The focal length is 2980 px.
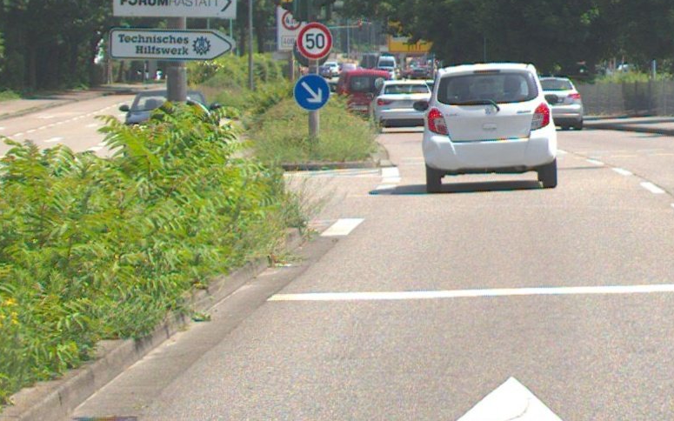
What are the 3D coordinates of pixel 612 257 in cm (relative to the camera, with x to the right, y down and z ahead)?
(208, 35, 2245)

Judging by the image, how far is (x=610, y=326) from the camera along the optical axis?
54.6ft

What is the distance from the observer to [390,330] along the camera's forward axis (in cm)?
1694

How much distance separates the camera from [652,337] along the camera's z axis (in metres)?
16.0

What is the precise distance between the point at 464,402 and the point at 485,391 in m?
0.28

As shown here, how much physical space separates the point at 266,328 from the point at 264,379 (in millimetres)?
2932

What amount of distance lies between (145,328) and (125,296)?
7.9 inches

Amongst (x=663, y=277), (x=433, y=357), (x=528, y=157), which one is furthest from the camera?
(x=528, y=157)

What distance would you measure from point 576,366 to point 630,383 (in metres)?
0.77

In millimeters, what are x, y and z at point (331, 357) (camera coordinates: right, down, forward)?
(-25, 750, 15386)

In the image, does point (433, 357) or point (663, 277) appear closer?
point (433, 357)

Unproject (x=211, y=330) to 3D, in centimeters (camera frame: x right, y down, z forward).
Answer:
(-72, 68, 1726)

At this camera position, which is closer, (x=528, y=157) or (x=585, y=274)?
(x=585, y=274)

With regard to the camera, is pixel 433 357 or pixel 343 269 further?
pixel 343 269

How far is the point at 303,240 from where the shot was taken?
75.3 feet

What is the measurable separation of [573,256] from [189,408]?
9746mm

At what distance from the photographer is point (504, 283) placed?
2011cm

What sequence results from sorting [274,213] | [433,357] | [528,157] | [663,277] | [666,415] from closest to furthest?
[666,415] → [433,357] → [663,277] → [274,213] → [528,157]

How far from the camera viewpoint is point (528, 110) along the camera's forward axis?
114 feet

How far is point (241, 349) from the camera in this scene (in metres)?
16.1

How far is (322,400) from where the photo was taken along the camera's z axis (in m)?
13.5

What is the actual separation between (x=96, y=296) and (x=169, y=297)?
45.7 inches

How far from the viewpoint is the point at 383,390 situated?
540 inches
